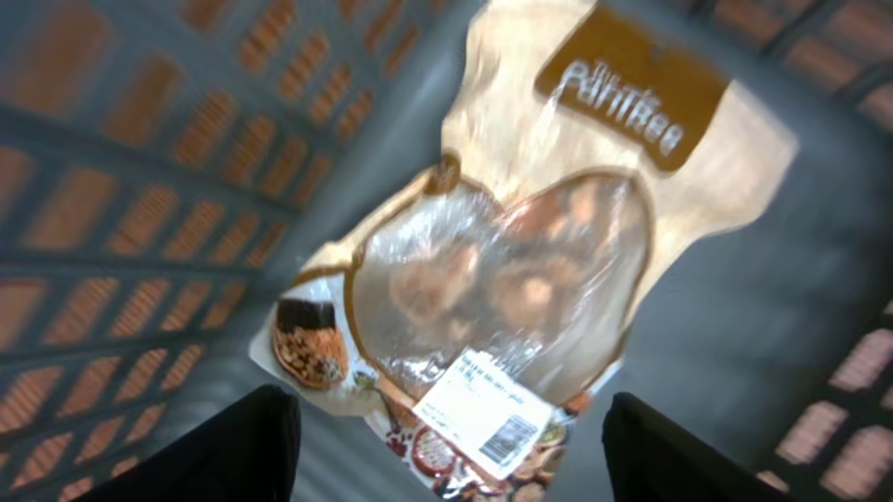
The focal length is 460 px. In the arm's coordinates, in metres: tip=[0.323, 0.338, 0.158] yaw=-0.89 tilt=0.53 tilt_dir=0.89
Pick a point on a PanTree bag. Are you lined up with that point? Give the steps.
PanTree bag: pixel (444, 329)
Where the gripper would land: (473, 346)
Error right in the image ≈ -0.013 m
Error up in the image ≈ 0.006 m
Image right, in the arm's axes = (cos(yaw), sin(yaw)) = (cos(-0.89), sin(-0.89)) = (0.629, -0.777)
Image up, in the arm's axes = (-sin(yaw), cos(yaw)) = (0.777, 0.629)
Move = error right * image right + error up * image up = -0.013 * (0.629, -0.777) + 0.006 * (0.777, 0.629) = (-0.004, 0.014) m
Goal = tip + move = (0.323, 0.338) + (-0.004, 0.014) = (0.319, 0.352) m
Length of the move = sqrt((-0.004)^2 + 0.014^2) = 0.015 m
Lined up (within 0.02 m)? 0.015 < 0.02, so yes
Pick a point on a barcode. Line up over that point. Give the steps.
Barcode: pixel (507, 444)
Where the gripper would land: (473, 346)
Error right in the image ≈ 0.014 m
Error up in the image ≈ -0.041 m
Image right, in the arm's axes = (cos(yaw), sin(yaw)) = (cos(-0.89), sin(-0.89)) = (0.629, -0.777)
Image up, in the arm's axes = (-sin(yaw), cos(yaw)) = (0.777, 0.629)
Move = error right * image right + error up * image up = 0.014 * (0.629, -0.777) + (-0.041) * (0.777, 0.629) = (-0.023, -0.037) m
Goal = tip + move = (0.323, 0.338) + (-0.023, -0.037) = (0.300, 0.301) m
Length of the move = sqrt((-0.023)^2 + (-0.037)^2) = 0.044 m
Already lined up (within 0.02 m)? 0.044 >= 0.02, so no
